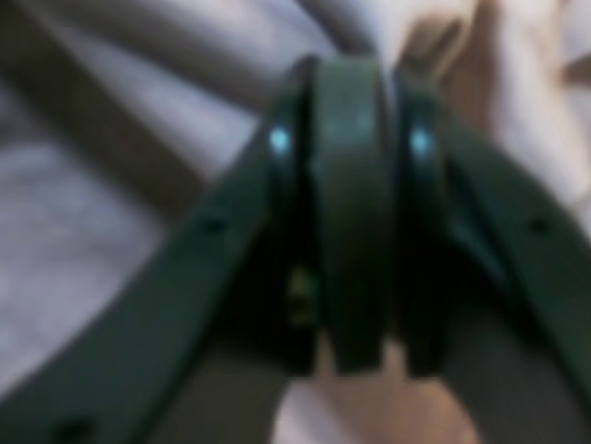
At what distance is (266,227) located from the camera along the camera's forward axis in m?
0.088

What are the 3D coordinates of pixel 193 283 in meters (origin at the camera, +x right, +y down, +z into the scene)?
(-0.010, 0.006, 0.078)

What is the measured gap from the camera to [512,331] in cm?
7.5

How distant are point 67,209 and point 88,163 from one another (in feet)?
0.040

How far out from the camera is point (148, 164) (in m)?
0.187

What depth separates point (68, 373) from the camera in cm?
6.8

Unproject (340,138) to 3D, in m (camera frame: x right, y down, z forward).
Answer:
(0.006, -0.010, 0.089)

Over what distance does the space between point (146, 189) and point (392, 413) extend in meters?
0.082

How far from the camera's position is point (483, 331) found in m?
0.084

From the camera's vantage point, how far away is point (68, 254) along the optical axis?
0.189 metres

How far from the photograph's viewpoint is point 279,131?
96mm

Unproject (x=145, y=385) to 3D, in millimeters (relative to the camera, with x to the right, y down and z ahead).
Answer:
(-12, 13, 65)

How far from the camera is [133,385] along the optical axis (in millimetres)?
65

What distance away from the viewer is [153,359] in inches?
2.67
